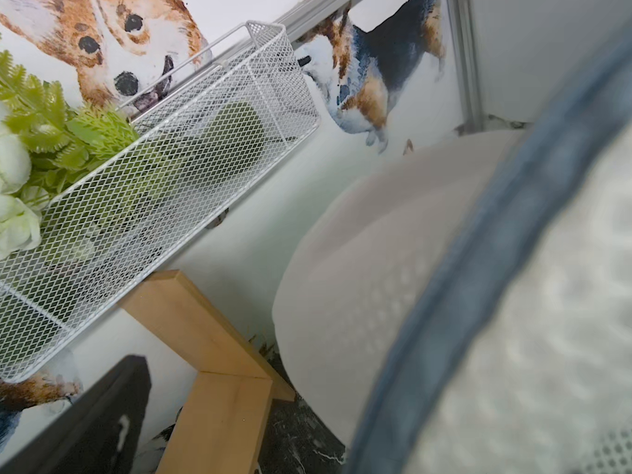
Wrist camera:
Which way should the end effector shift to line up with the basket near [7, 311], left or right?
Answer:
left
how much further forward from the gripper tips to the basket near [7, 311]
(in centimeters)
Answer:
~12 cm
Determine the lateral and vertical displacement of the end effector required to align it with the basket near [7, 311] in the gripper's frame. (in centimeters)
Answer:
22 cm left; 10 cm down
